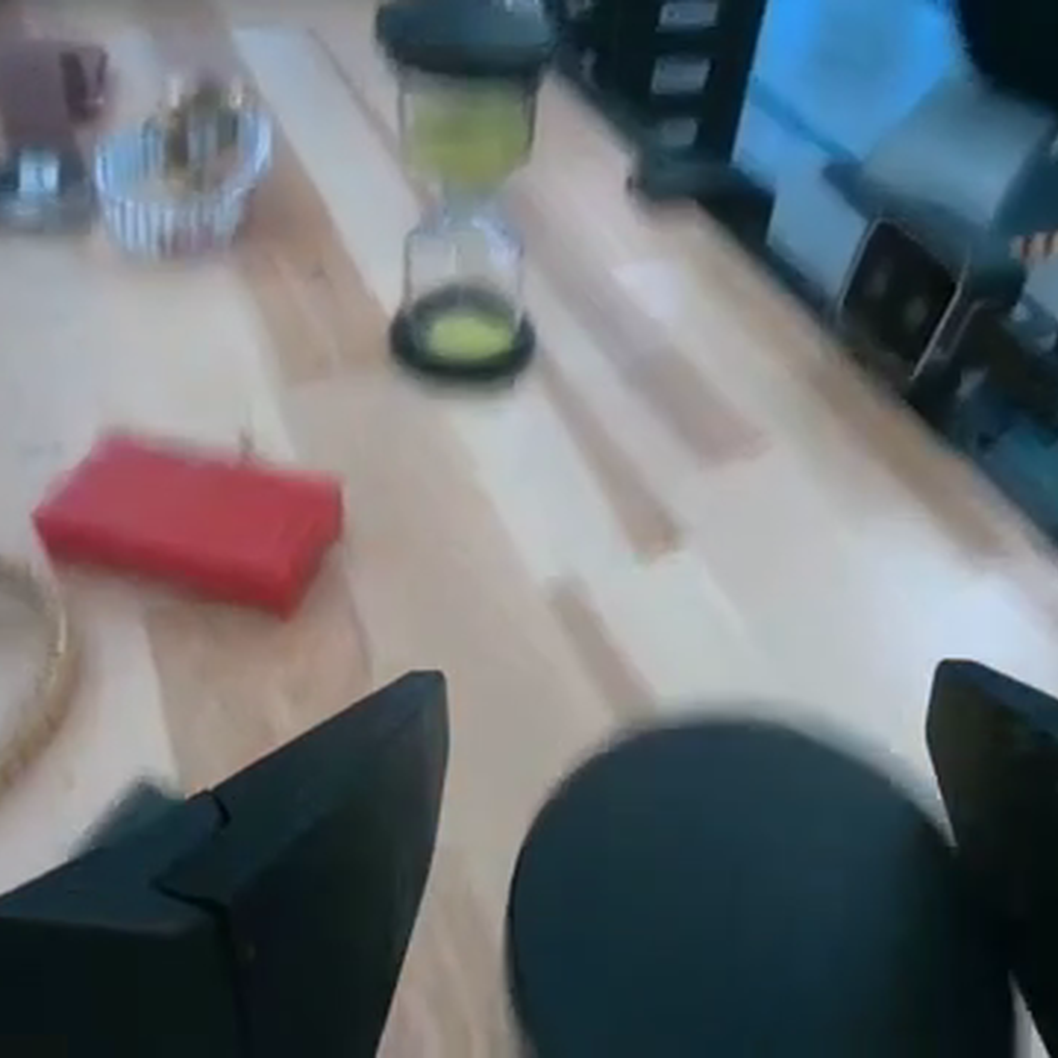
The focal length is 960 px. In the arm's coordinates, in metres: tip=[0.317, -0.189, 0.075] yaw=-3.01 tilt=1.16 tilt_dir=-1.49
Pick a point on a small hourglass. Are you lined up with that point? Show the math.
Small hourglass: at (454, 274)
Going straight down, the gripper lands at: (619, 1006)
Offset right in the picture ≈ -0.053 m
Offset up in the picture ≈ 0.195 m
Picture right, in the arm's axes = (cos(yaw), sin(yaw)) = (cos(-3.01), sin(-3.01)) = (-0.991, -0.131)
Picture up, in the arm's axes = (-sin(yaw), cos(yaw)) = (0.131, -0.991)
Move = offset right × picture right + offset up × picture up = -0.053 × (-0.991, -0.131) + 0.195 × (0.131, -0.991) = (0.078, -0.186) m
Goal = tip + move = (0.317, -0.189) + (0.078, -0.186) = (0.395, -0.375) m
Distance to move = √(0.078² + (-0.186)²) = 0.202 m
Lined up (within 0.02 m)? 0.202 ≥ 0.02, so no
